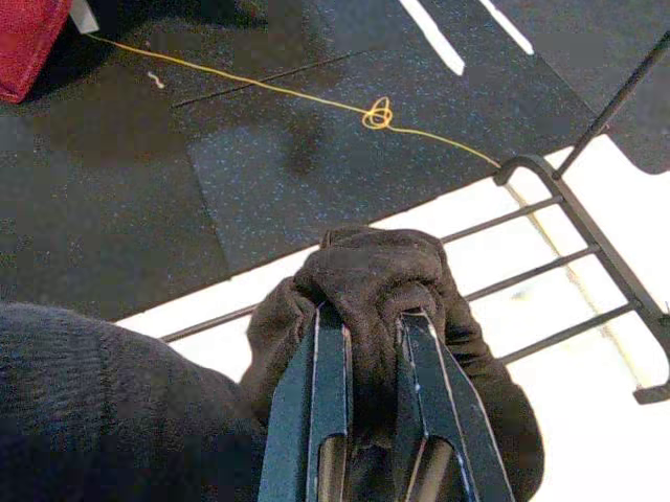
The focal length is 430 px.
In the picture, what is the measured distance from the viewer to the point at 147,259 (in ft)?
2.667

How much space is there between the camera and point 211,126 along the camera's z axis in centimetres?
95.4

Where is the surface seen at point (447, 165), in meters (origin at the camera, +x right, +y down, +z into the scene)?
(0.236, -0.184, 0.918)

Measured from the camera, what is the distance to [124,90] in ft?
3.273

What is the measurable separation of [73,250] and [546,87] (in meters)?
1.121

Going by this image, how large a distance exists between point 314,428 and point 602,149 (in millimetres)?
1112

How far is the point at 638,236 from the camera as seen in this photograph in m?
0.867

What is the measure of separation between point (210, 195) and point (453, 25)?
0.782 meters

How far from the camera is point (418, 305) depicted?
0.100 meters

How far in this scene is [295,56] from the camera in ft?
3.453

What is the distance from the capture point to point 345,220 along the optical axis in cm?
85.4

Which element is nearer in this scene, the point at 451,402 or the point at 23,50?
the point at 451,402

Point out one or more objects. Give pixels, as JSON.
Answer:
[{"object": "yellow cord", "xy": [377, 114]}]

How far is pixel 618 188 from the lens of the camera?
0.916 m

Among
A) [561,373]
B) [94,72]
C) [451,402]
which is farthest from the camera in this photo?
[94,72]

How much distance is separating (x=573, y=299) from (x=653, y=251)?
0.219 meters

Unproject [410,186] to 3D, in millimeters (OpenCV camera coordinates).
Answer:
(152, -134, 892)
